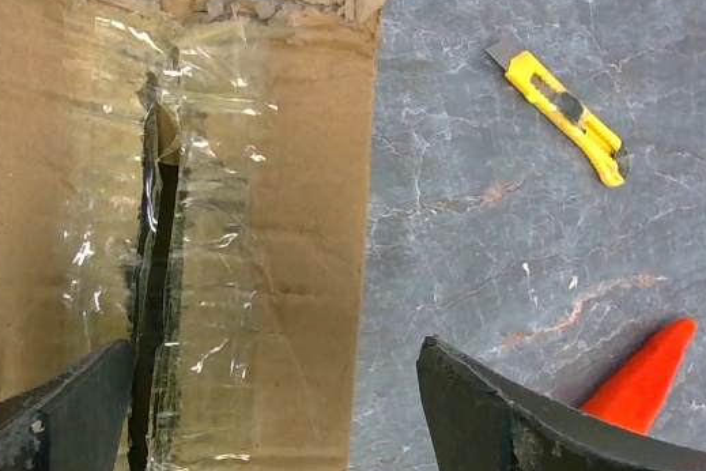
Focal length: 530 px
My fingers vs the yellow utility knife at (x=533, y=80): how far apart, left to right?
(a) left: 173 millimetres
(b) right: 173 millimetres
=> (b)
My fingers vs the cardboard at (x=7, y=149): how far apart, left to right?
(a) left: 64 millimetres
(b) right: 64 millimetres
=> (a)
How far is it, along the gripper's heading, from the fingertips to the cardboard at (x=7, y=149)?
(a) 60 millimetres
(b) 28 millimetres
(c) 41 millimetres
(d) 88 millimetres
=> (b)
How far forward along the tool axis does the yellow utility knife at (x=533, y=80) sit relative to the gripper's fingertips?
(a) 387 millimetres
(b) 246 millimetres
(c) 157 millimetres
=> (b)
